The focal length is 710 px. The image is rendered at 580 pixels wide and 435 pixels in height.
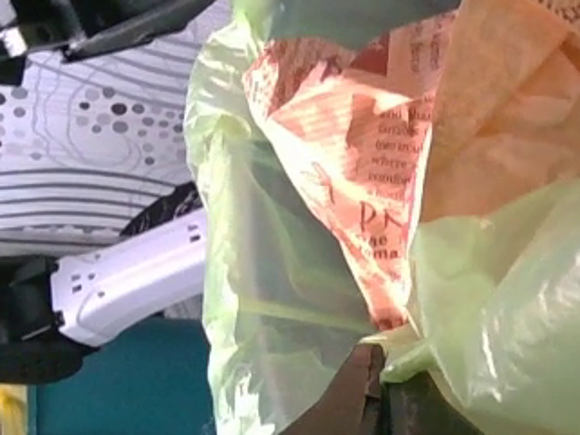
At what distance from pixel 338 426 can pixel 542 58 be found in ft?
0.251

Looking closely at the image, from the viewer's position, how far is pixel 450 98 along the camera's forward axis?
12.4 centimetres

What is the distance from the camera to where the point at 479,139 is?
0.411 ft

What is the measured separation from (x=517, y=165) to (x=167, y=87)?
738mm

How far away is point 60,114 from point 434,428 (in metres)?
0.773

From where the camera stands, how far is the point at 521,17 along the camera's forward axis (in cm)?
12.5

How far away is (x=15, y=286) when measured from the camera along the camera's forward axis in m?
0.572

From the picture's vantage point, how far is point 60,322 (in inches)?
21.98

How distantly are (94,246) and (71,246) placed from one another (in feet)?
0.089

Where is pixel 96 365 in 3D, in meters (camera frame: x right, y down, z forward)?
(-0.223, 0.174, 0.843)

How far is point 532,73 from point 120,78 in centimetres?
72.8

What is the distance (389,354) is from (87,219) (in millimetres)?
798

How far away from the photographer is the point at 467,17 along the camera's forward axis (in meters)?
0.125

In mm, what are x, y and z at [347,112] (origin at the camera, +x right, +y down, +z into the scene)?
(12, -20, 140)

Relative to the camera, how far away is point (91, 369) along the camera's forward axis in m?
0.841

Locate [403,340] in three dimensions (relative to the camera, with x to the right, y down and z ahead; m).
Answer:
(0.021, 0.023, 0.129)

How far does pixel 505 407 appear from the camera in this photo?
10.0 centimetres

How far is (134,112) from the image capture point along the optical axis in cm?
83.2
